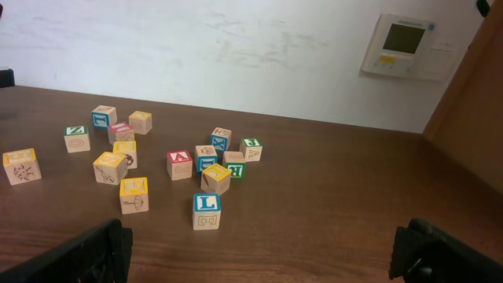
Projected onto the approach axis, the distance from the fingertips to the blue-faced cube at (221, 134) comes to 34.2 cm.
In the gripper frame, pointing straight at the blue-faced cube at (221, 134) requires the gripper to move down.
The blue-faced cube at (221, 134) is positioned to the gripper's left.
